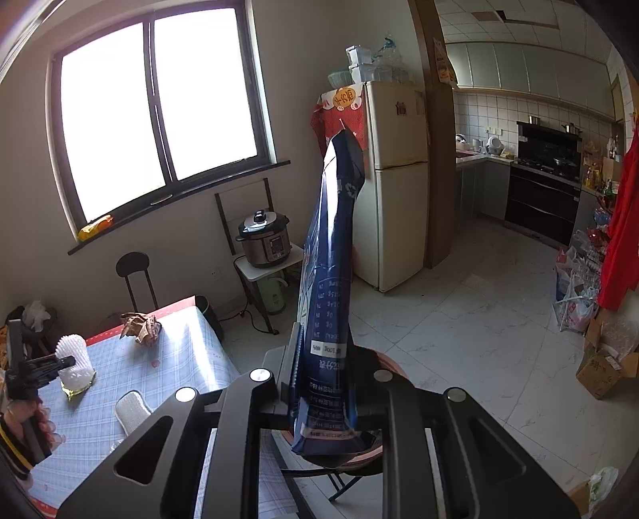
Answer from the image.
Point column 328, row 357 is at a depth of 8.3 centimetres.
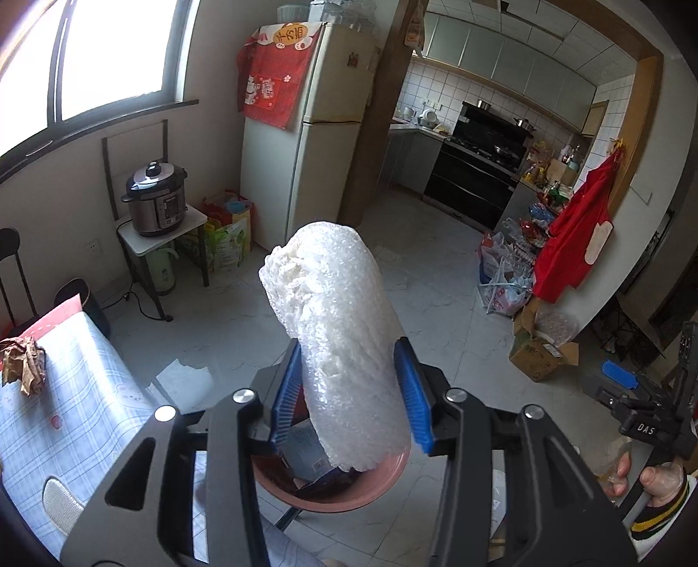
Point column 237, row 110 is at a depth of 125.8 centimetres.
